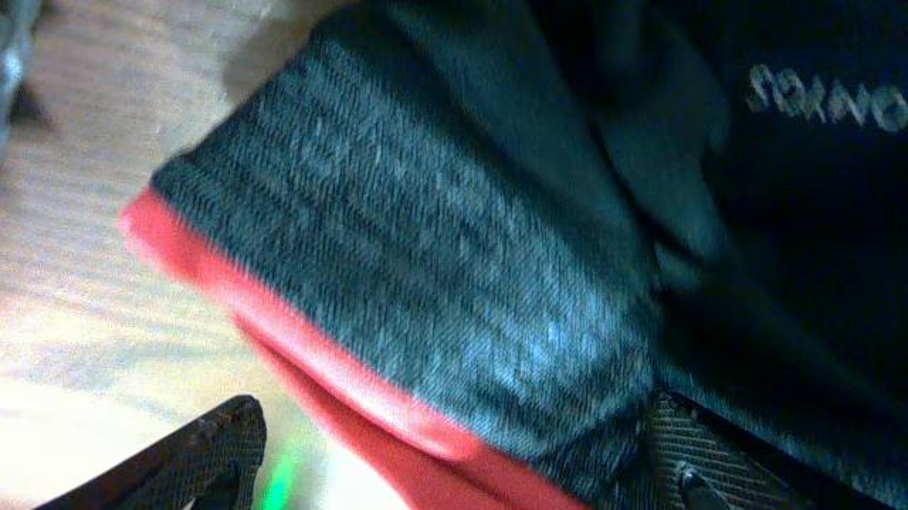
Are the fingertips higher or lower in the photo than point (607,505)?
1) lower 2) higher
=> 2
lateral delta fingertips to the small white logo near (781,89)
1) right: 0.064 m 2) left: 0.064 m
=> 1
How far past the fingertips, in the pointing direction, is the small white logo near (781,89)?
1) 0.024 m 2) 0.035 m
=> 1
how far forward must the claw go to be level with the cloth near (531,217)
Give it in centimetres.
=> 1.2 cm
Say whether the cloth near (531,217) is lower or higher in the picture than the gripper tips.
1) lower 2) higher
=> 2
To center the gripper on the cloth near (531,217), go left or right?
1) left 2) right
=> 2
